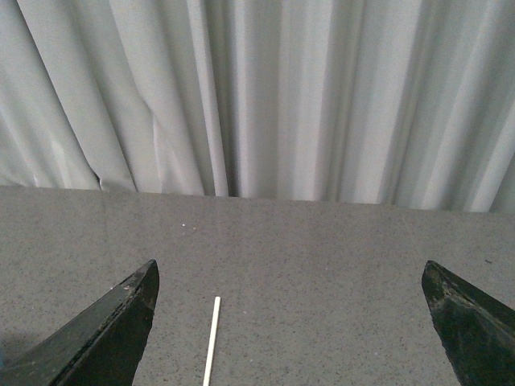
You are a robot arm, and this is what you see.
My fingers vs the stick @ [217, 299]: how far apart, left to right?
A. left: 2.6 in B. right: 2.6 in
A.

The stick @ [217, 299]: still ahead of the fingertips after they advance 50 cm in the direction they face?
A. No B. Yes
A.

